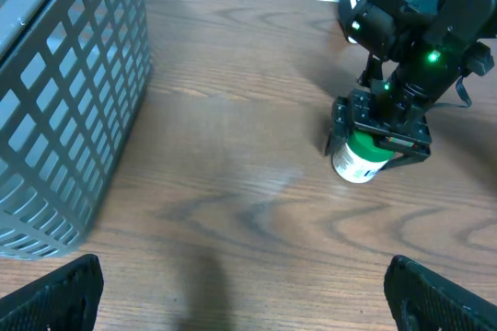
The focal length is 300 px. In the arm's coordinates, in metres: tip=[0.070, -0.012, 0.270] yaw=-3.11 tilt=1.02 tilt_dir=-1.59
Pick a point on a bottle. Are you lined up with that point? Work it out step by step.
Bottle: at (359, 160)
Going straight down, the gripper lands at: (218, 330)
Offset right in the picture ~ 0.174 m
Offset up in the picture ~ 0.196 m
Picture right, in the arm's axes = (cos(yaw), sin(yaw)) = (cos(-3.11), sin(-3.11)) = (-1.000, -0.032)
Picture up, in the arm's axes = (-sin(yaw), cos(yaw)) = (0.032, -1.000)
Move = offset right * picture right + offset up * picture up = 0.174 * (-1.000, -0.032) + 0.196 * (0.032, -1.000) = (-0.168, -0.202) m
Target = tip + move = (0.070, -0.012) + (-0.168, -0.202) = (-0.098, -0.214) m
Distance to move = sqrt((-0.168)**2 + (-0.202)**2) = 0.263 m
Lined up (within 0.02 m)? 0.263 >= 0.02, so no
